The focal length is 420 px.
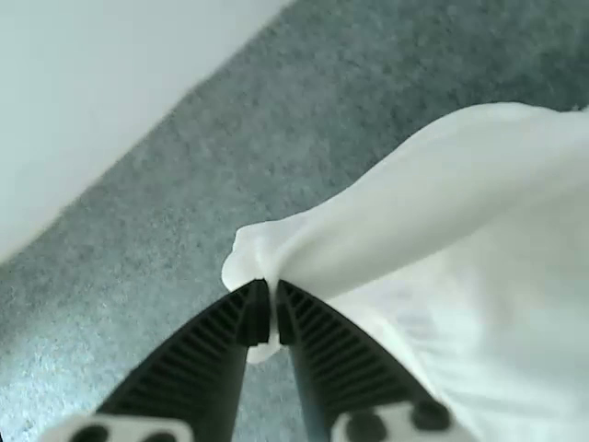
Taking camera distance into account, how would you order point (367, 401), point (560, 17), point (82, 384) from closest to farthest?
point (367, 401), point (560, 17), point (82, 384)

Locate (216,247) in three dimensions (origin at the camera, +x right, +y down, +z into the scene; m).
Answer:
(-0.053, 0.023, 0.319)

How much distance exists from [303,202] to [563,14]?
0.639 feet

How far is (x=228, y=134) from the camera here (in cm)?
33.5

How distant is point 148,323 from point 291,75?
0.22 metres

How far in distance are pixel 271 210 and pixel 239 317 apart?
0.21 metres

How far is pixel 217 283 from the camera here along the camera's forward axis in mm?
309

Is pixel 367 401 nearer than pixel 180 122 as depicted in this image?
Yes

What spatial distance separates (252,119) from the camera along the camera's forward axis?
0.33 meters

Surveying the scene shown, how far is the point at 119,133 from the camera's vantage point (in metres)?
0.37

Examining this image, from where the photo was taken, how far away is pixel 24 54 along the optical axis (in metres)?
0.29

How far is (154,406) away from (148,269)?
0.880ft

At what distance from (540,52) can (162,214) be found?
286mm

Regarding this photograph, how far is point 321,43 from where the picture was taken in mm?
311

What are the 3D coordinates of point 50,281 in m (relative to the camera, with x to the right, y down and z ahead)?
(-0.213, 0.058, 0.379)

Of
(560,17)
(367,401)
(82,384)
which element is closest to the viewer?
(367,401)

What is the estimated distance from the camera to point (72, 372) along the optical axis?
1.169ft

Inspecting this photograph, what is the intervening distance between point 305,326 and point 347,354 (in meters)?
0.02

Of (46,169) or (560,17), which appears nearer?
(560,17)

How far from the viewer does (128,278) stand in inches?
13.50

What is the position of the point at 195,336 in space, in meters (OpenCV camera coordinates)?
(-0.022, 0.029, 0.103)

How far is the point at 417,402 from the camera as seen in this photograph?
3.12 inches

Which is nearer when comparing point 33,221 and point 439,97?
point 439,97
